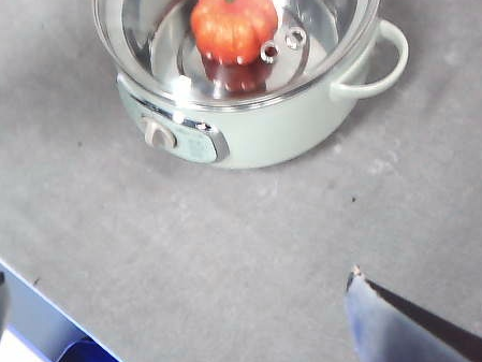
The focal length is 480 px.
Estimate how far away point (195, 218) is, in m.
0.493
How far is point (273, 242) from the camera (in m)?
0.470
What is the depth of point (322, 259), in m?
0.457
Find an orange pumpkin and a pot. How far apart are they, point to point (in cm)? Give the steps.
Orange pumpkin: pixel (233, 24), depth: about 44.3 cm
Pot: pixel (258, 140), depth: about 42.0 cm
Gap across the image: about 11.0 cm
Depth gap = 44.3 - 42.0 = 2.3 cm
Total distance = sqrt(gap across the image^2 + depth gap^2) = sqrt(11.0^2 + 2.3^2) = 11.2 cm
